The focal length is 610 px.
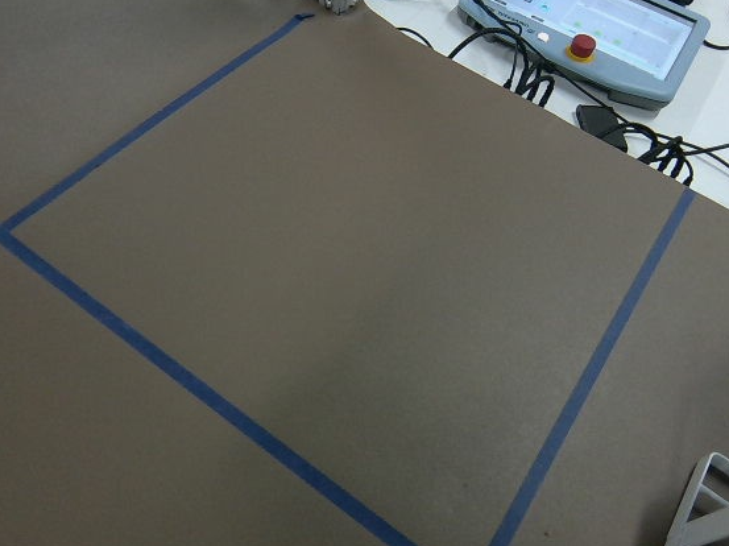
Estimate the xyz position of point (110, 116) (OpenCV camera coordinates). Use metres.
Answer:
(-0.211, -0.130, 0.508)

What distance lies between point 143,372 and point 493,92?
0.400 metres

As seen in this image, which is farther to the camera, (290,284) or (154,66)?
(154,66)

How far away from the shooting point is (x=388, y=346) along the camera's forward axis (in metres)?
0.422

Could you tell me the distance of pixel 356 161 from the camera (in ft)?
1.680

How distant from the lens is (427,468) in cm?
38.0

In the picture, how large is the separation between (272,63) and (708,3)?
2.400 ft

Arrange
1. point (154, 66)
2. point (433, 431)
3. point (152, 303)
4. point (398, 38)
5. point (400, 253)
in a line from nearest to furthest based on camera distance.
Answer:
1. point (433, 431)
2. point (152, 303)
3. point (400, 253)
4. point (154, 66)
5. point (398, 38)

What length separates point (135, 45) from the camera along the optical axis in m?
0.558

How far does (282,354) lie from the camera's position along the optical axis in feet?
1.347

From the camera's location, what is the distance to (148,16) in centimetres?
58.2

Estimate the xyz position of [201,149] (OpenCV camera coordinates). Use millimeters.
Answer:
(-133, -101, 500)

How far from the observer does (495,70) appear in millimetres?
748

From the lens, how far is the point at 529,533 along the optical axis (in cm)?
36.6

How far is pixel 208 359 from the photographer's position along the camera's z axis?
403 millimetres

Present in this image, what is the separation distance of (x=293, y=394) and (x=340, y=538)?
92 mm

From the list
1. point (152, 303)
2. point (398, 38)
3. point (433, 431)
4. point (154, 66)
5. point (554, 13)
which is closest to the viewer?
point (433, 431)

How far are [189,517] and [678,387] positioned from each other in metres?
0.338

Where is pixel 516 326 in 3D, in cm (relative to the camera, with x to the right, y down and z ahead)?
(11.0, 3.9, 44.2)

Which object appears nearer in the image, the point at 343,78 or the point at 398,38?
the point at 343,78

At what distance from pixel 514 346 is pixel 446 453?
95 mm

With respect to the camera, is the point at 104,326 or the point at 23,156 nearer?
the point at 104,326

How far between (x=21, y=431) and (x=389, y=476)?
220 millimetres
